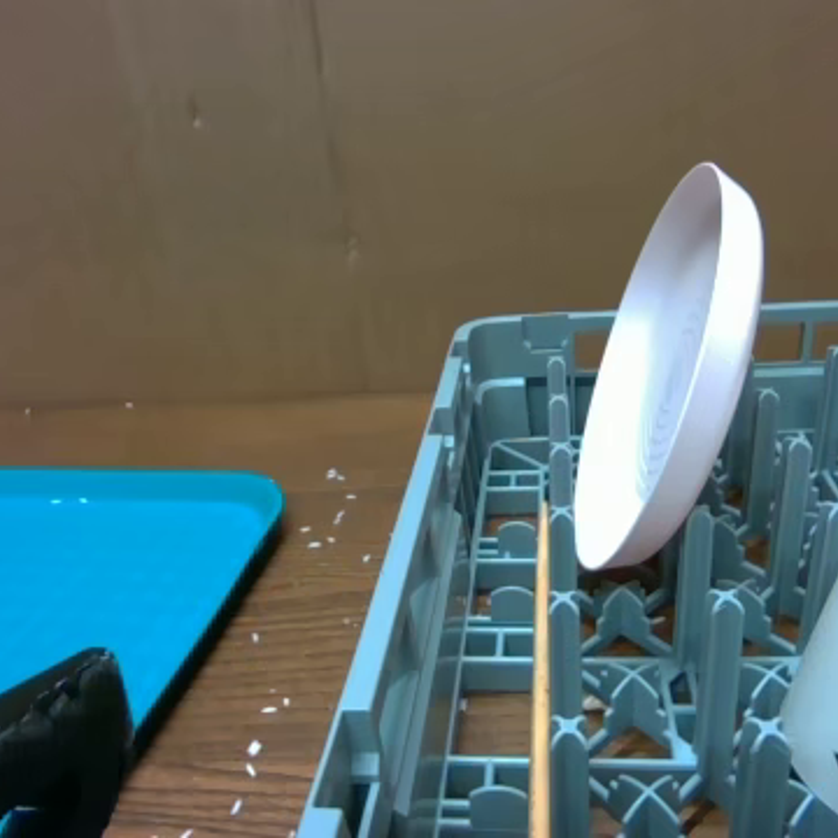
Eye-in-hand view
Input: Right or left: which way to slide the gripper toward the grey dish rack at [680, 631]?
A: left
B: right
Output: B
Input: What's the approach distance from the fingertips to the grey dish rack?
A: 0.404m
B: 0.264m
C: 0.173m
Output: C
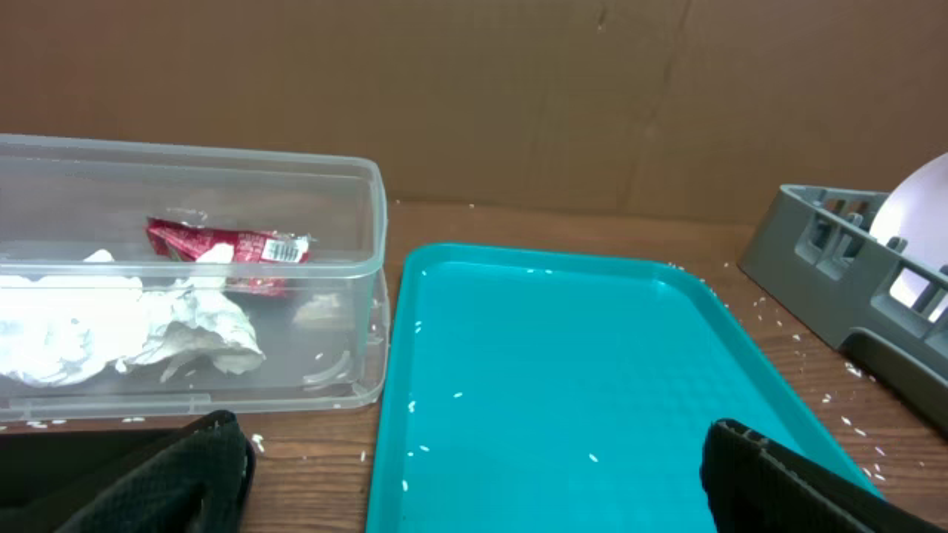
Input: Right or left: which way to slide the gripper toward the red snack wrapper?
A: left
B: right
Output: A
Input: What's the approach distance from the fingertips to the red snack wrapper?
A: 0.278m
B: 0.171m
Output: A
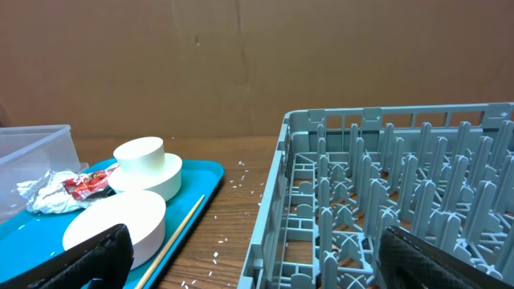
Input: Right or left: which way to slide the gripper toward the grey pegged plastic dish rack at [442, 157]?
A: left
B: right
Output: B
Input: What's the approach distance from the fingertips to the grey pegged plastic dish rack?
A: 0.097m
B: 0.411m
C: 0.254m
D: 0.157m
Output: C
